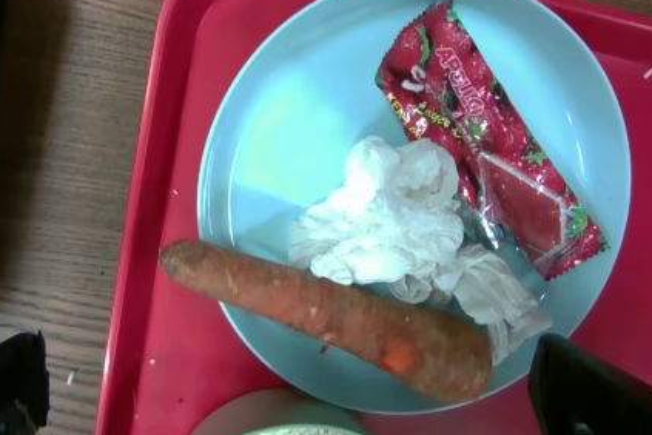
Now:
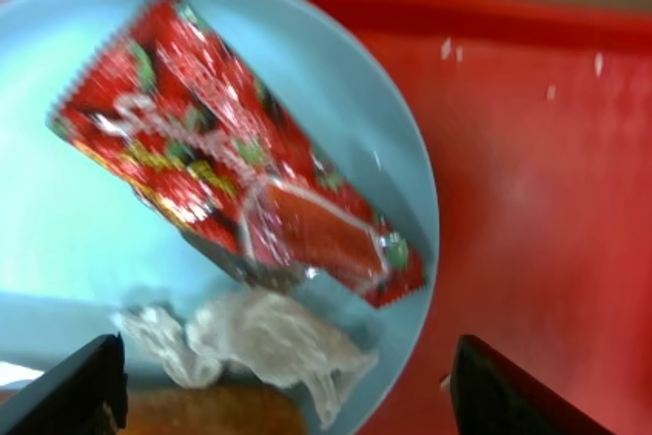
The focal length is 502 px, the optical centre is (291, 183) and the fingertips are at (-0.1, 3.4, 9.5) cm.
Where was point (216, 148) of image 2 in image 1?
[457, 122]
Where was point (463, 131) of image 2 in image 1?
[646, 142]
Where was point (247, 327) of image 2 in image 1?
[465, 272]
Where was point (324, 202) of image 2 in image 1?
[523, 177]
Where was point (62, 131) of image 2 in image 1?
[381, 81]
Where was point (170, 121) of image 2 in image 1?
[435, 93]
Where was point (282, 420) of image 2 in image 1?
[479, 343]
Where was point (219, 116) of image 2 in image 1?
[460, 99]
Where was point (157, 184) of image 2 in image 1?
[429, 135]
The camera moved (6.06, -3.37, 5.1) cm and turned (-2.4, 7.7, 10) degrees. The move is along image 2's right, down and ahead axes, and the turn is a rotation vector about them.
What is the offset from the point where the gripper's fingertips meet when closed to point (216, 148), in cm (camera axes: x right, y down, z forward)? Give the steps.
In image 1: (457, 122)
Lens distortion: small
With the camera's turn undone = (457, 122) rotated by (2.4, -7.7, -10) degrees = (372, 81)
Disparity in x = 372 - 216 = 156 px
Pixels from centre = 372 - 291 = 81 px
Depth = (focal length · move right - pixels from centre · move ahead) / disparity = (502 · 6.06 - 81 · 5.1) / 156 = (3042.12 - 413.1) / 156 = 2629.02 / 156 = 16.9 cm
Right of the camera = (x - centre x) · depth / focal length = (216 - 291) · 16.9 / 502 = -2.5 cm
Down from the camera = (y - centre y) · depth / focal length = (148 - 183) · 16.9 / 502 = -1.2 cm
Offset = (right, down, depth) - fingertips = (-2.5, -1.2, 16.9) - (-0.1, 3.4, 9.5) = (-2.4, -4.6, 7.4) cm
If I closed now, would that point be between the fingertips? no
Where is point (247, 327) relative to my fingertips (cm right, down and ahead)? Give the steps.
In image 1: (465, 272)
Lens distortion: small
With the camera's turn undone = (465, 272) rotated by (2.4, -7.7, -10) degrees = (402, 223)
Disparity in x = 402 - 247 = 155 px
Pixels from centre = 402 - 291 = 111 px
Depth = (focal length · move right - pixels from centre · move ahead) / disparity = (502 · 6.06 - 111 · 5.1) / 155 = (3042.12 - 566.1) / 155 = 2476.02 / 155 = 16.0 cm
Right of the camera = (x - centre x) · depth / focal length = (247 - 291) · 16.0 / 502 = -1.4 cm
Down from the camera = (y - centre y) · depth / focal length = (327 - 183) · 16.0 / 502 = 4.6 cm
Offset = (right, down, depth) - fingertips = (-1.4, 4.6, 16.0) - (-0.1, 3.4, 9.5) = (-1.3, 1.2, 6.5) cm
If I closed now, would that point be between the fingertips? no
